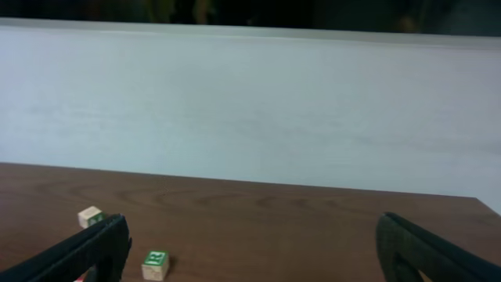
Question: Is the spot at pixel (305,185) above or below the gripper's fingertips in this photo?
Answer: In the photo, the spot at pixel (305,185) is above the gripper's fingertips.

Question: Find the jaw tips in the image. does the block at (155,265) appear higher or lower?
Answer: In the image, the block at (155,265) appears lower than the jaw tips.

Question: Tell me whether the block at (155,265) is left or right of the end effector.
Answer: Left for the block at (155,265).

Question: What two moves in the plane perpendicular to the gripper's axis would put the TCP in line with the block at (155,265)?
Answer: It's 14.1 cm to the left and 25.8 cm down in the gripper's frame.

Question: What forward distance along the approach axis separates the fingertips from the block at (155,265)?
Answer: Approx. 19.4 cm.

